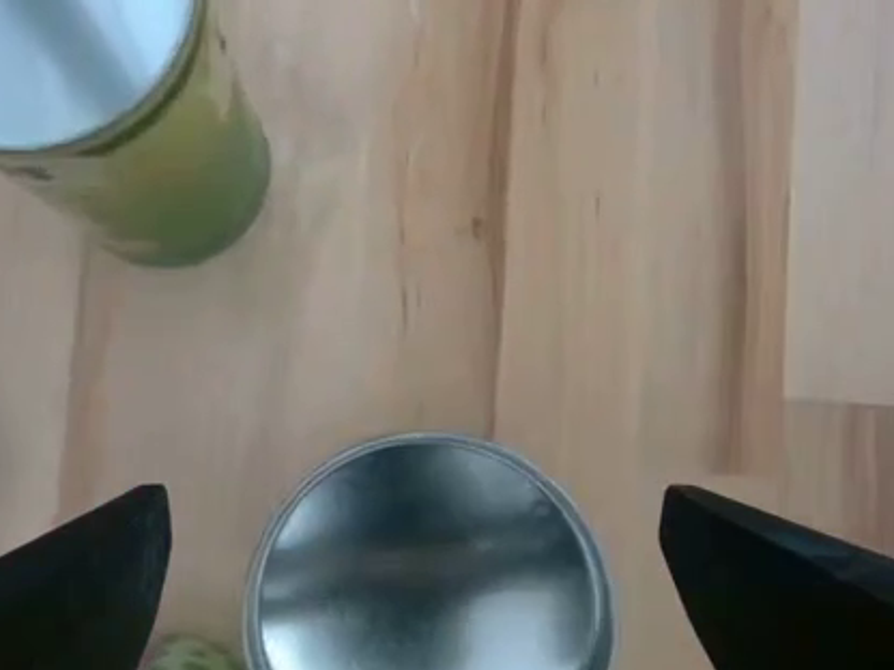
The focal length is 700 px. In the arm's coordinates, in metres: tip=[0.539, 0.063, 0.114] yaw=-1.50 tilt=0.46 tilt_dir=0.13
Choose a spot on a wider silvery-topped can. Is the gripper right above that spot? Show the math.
Wider silvery-topped can: pixel (430, 610)
Where the gripper would land: (423, 503)
Gap right in the picture ≈ 0.002 m
Gap up in the picture ≈ -0.020 m
Picture right, in the arm's axes = (cos(yaw), sin(yaw)) = (cos(-1.50), sin(-1.50)) = (0.071, -0.997)
Picture up, in the arm's axes = (-sin(yaw), cos(yaw)) = (0.997, 0.071)
Move = gap right × picture right + gap up × picture up = 0.002 × (0.071, -0.997) + (-0.020) × (0.997, 0.071) = (-0.020, -0.003) m
Target = tip + move = (0.539, 0.063) + (-0.020, -0.003) = (0.519, 0.060) m
Distance to move = √((-0.020)² + (-0.003)²) = 0.02022 m
Lined up (within 0.02 m)? 0.02022 ≥ 0.02, so no
